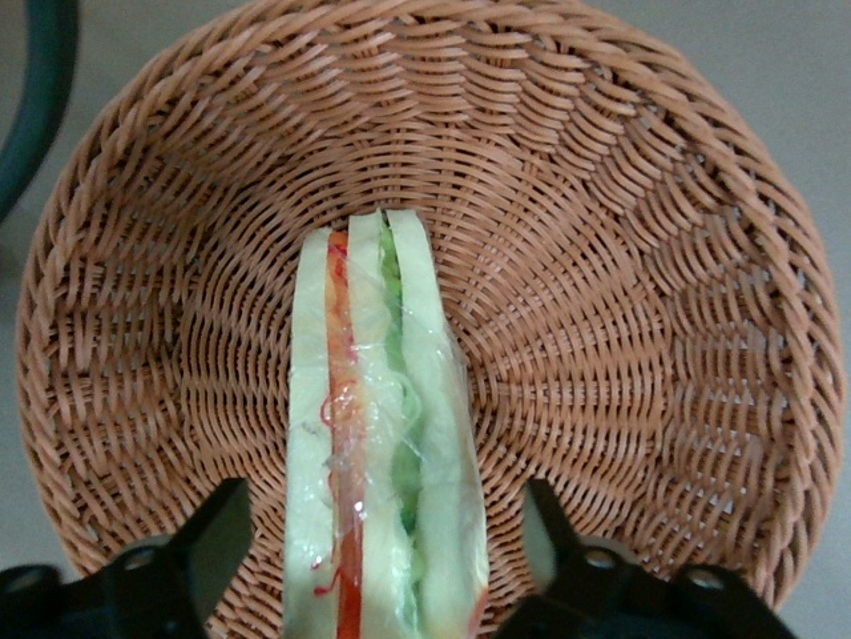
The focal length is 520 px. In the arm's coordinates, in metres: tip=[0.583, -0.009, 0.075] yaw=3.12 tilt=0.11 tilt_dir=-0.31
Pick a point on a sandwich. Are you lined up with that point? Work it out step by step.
Sandwich: pixel (379, 439)
Where the gripper would land: (390, 491)
Gap right in the picture: about 0.001 m
Gap up in the picture: about 0.025 m
Picture right, in the arm's axes = (cos(yaw), sin(yaw)) = (cos(3.12), sin(3.12)) = (-1.000, 0.022)
Picture up, in the arm's axes = (-sin(yaw), cos(yaw)) = (-0.022, -1.000)
Move = gap right * picture right + gap up * picture up = 0.001 * (-1.000, 0.022) + 0.025 * (-0.022, -1.000) = (-0.002, -0.025) m
New position = tip + move = (0.583, -0.009) + (-0.002, -0.025) = (0.581, -0.034) m
Length of the move = sqrt((-0.002)^2 + (-0.025)^2) = 0.025 m
Lined up (within 0.02 m)? 0.025 >= 0.02, so no
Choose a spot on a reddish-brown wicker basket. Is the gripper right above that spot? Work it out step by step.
Reddish-brown wicker basket: pixel (625, 266)
Where the gripper would land: (390, 491)
Gap right in the picture: about 0.086 m
Gap up in the picture: about 0.070 m
Picture right, in the arm's axes = (cos(yaw), sin(yaw)) = (cos(3.12), sin(3.12)) = (-1.000, 0.022)
Picture up, in the arm's axes = (-sin(yaw), cos(yaw)) = (-0.022, -1.000)
Move = gap right * picture right + gap up * picture up = 0.086 * (-1.000, 0.022) + 0.070 * (-0.022, -1.000) = (-0.088, -0.068) m
New position = tip + move = (0.583, -0.009) + (-0.088, -0.068) = (0.495, -0.077) m
Length of the move = sqrt((-0.088)^2 + (-0.068)^2) = 0.111 m
Lined up (within 0.02 m)? 0.111 >= 0.02, so no
